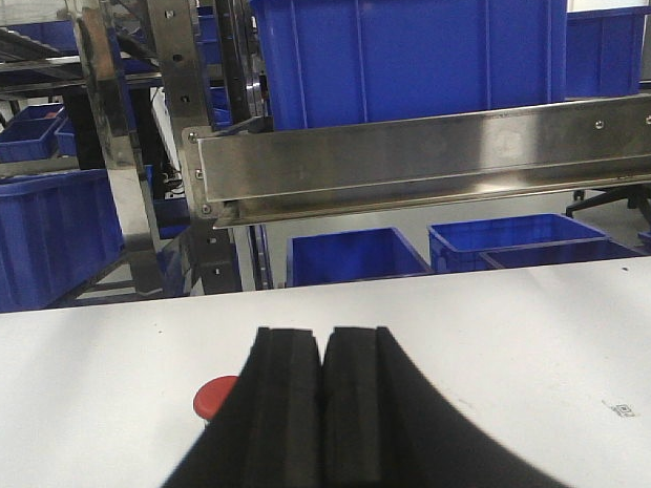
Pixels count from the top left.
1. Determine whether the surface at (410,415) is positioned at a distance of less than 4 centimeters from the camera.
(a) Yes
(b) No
(b)
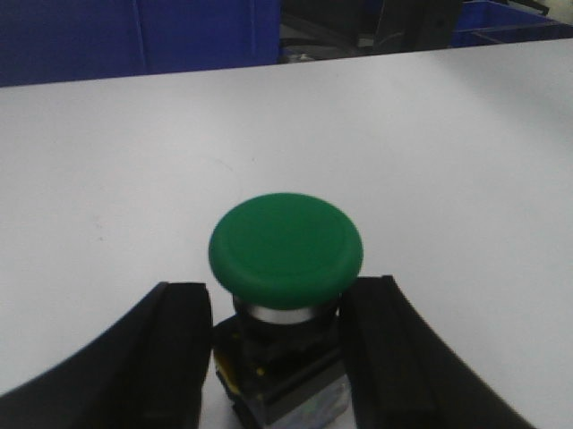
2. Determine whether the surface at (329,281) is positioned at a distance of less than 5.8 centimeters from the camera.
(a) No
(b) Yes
(a)
